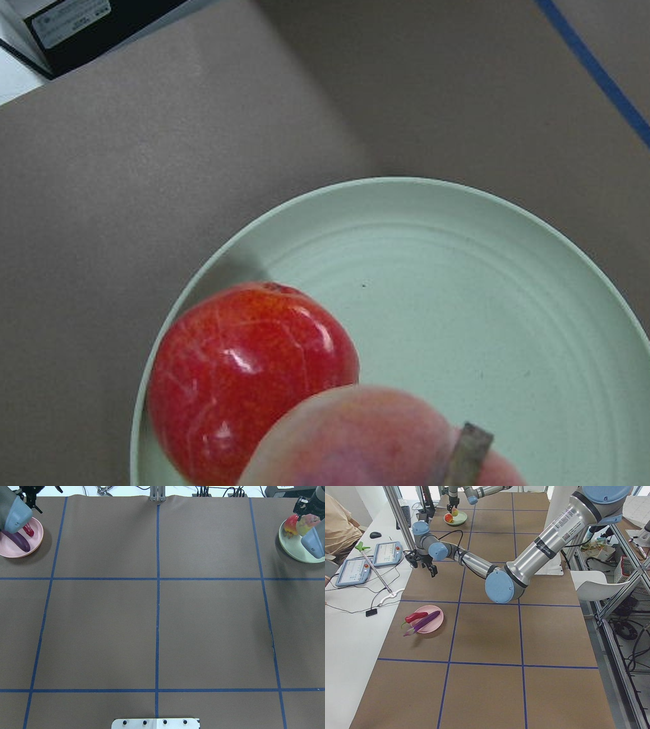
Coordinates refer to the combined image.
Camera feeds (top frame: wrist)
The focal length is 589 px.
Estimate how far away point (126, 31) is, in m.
0.407
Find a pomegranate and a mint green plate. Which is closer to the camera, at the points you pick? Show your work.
Pomegranate: pixel (247, 380), depth ≈ 19.6 cm
Mint green plate: pixel (514, 318), depth ≈ 28.1 cm
Depths: 19.6 < 28.1
Closer to the camera: pomegranate
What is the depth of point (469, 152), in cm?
31.6
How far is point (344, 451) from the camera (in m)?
0.136
